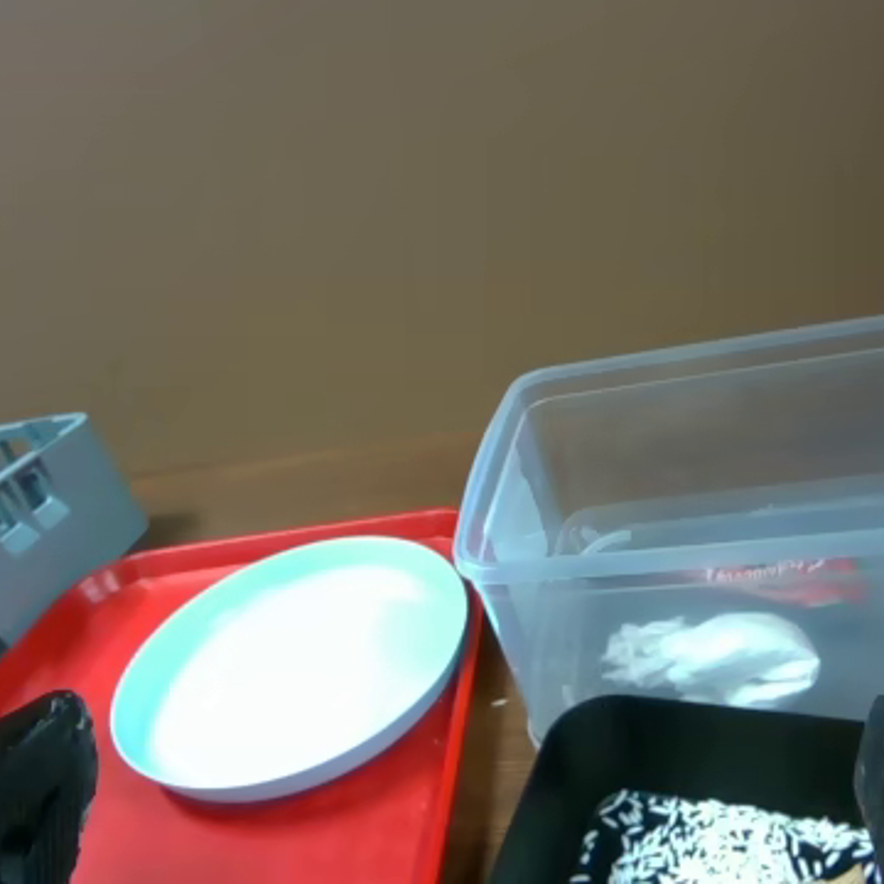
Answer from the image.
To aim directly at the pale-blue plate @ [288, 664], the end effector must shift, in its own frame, down.
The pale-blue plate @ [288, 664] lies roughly 34.9 centimetres from the fingertips.
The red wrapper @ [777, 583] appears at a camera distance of 25.5 centimetres.
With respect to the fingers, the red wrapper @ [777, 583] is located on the right.
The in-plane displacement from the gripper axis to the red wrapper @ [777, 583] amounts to 9.6 centimetres to the right and 7.7 centimetres down.
